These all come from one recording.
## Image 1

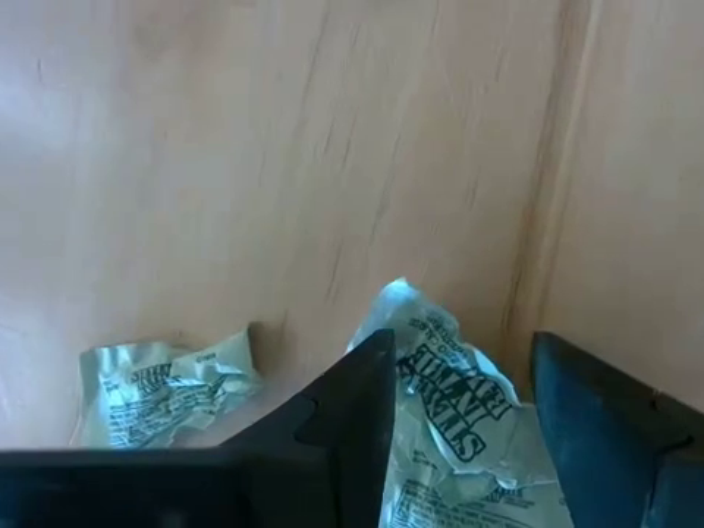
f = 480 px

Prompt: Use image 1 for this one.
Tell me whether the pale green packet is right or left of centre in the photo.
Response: Left.

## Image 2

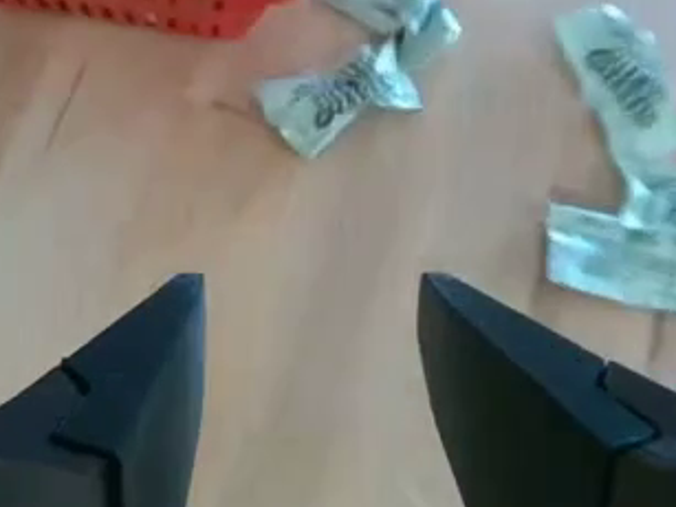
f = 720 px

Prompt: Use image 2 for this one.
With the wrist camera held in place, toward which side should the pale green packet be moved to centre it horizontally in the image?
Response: Left.

